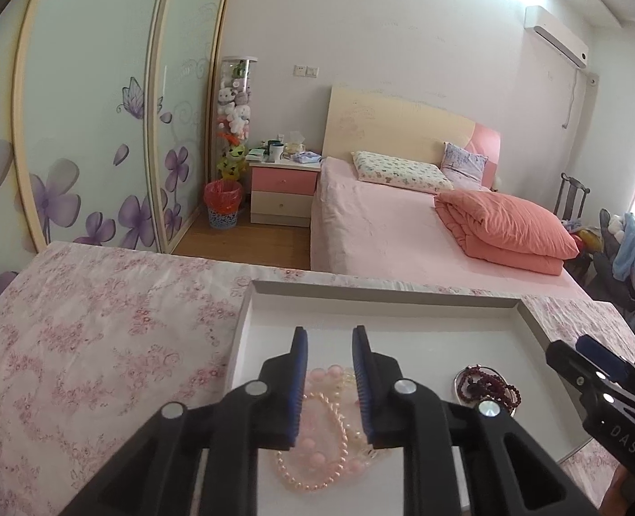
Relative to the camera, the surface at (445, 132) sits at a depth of 6 ft.
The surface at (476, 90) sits 6 ft from the camera.
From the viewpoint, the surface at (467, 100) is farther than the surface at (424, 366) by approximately 5 ft.
